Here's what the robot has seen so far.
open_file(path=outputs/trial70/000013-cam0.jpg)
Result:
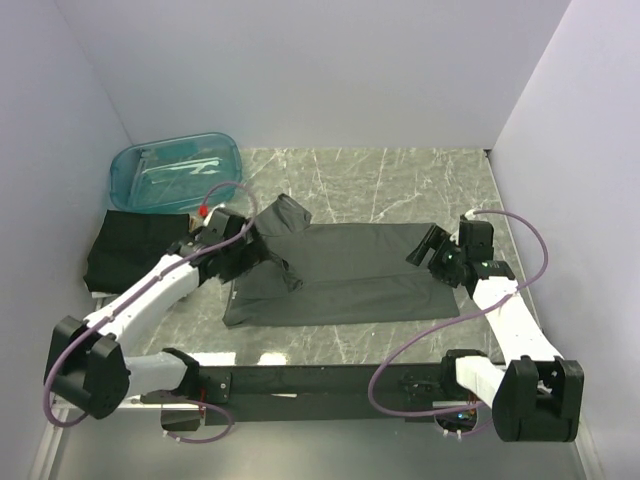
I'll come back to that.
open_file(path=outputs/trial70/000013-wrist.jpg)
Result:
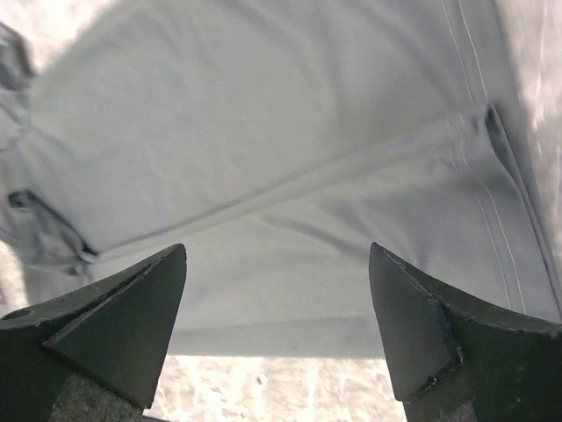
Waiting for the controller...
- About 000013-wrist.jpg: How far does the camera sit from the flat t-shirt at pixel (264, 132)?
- Around 0.23 meters
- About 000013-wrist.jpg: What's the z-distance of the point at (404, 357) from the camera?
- Around 0.10 meters
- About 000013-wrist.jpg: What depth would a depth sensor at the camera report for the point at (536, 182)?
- Around 0.17 meters
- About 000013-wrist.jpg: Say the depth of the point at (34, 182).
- Around 0.40 meters
